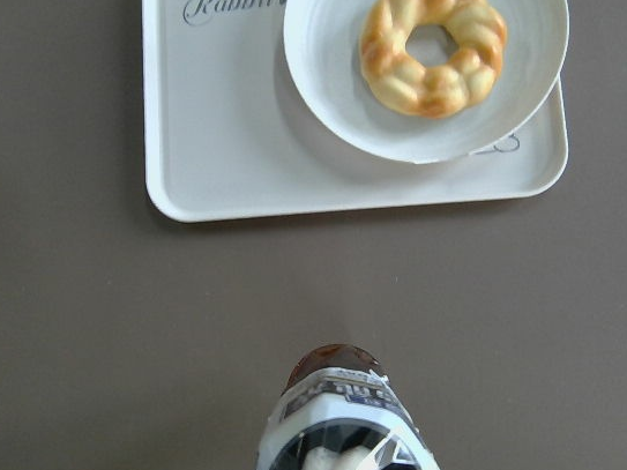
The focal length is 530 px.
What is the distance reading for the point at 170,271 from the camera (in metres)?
0.404

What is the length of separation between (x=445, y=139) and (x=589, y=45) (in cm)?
13.1

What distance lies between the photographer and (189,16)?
0.428m

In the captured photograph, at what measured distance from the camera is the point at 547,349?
0.376 metres

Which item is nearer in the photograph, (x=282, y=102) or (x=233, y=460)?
(x=233, y=460)

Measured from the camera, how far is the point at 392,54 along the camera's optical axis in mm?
378

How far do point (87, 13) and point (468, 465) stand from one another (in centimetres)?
45.6

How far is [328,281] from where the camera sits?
1.292 ft

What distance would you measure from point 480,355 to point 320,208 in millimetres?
155

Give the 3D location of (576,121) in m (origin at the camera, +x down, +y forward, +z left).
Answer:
(-0.082, 0.396, -0.192)

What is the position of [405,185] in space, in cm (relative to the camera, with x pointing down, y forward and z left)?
(-3.7, 39.7, -6.8)

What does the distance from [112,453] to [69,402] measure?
0.050 meters

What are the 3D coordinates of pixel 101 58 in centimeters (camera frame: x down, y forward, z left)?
(-14.3, 43.1, 17.2)

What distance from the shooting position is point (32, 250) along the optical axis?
415mm

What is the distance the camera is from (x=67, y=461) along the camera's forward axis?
390 mm

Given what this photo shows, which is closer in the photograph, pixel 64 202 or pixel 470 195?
pixel 470 195

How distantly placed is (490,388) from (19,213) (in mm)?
382

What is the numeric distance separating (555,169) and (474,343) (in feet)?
0.452

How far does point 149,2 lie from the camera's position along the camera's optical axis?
1.401 feet

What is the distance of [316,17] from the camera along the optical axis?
0.409m
